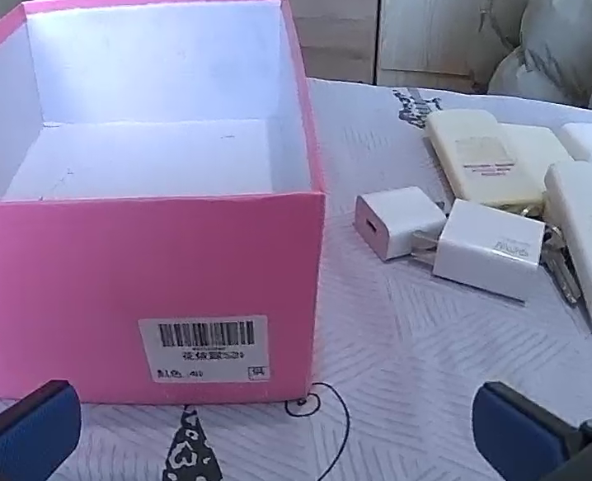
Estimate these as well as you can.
The camera depth at the pink box at pixel (98, 279) is 9 inches.
Point (453, 148) sits deeper in the scene than the counter at pixel (428, 361), by 5 inches.
The image puts point (343, 51) at a depth of 85 inches.
